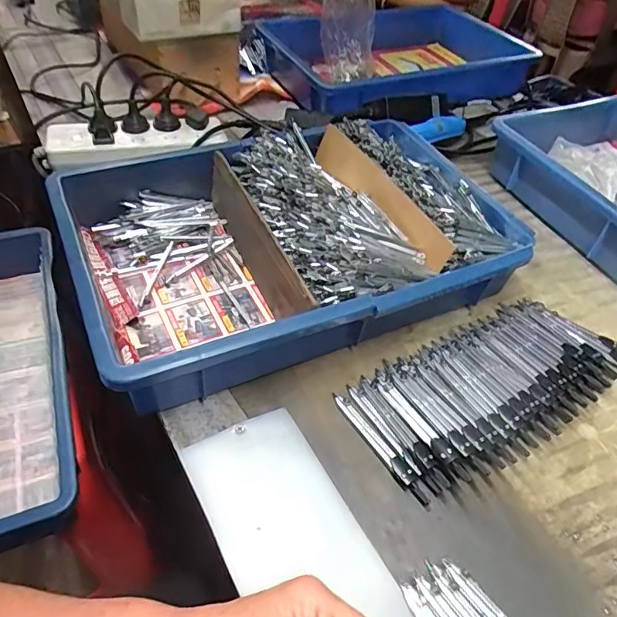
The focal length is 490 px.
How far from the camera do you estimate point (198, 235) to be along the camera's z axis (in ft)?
1.752

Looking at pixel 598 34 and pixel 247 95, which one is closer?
pixel 247 95

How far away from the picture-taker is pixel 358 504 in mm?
372

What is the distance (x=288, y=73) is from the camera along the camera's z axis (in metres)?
0.769

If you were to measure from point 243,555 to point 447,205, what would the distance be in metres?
0.373

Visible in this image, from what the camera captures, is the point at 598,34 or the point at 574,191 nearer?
the point at 574,191

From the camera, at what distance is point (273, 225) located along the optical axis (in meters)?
0.507

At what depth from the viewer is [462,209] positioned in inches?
20.32

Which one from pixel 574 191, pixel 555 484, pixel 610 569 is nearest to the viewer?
pixel 610 569

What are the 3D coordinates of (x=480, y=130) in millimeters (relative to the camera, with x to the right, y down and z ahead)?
(266, -276, 761)

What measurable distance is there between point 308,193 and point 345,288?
114 mm

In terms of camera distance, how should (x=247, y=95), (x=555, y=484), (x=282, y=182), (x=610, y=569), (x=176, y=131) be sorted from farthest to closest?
(x=247, y=95) > (x=176, y=131) > (x=282, y=182) > (x=555, y=484) > (x=610, y=569)

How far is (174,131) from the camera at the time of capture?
63.2cm

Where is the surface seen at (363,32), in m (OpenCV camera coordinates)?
(0.085, -0.432, 0.771)

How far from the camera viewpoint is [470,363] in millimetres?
449

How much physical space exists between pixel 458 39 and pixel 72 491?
981 mm

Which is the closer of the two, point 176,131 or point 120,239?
point 120,239

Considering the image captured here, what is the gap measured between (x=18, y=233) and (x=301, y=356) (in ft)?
1.469

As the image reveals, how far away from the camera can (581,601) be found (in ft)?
1.121

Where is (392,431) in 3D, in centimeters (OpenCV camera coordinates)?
(6.9, 10.2, 40.7)

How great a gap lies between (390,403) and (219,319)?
0.595ft

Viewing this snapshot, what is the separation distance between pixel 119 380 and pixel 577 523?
357 millimetres

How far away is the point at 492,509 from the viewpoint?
1.235 feet
